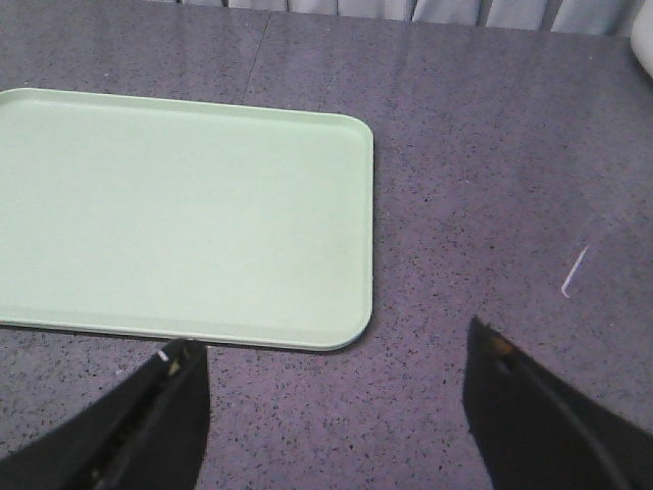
**Question:** How far does the hand need to go straight ahead to be even with the light-green tray at pixel (x=159, y=218), in centimeters?
**Answer:** 28.2

**Question:** What's the horizontal offset of the light-green tray at pixel (x=159, y=218) from the tool tip in this view, in centimeters?
**Answer:** left: 13.6

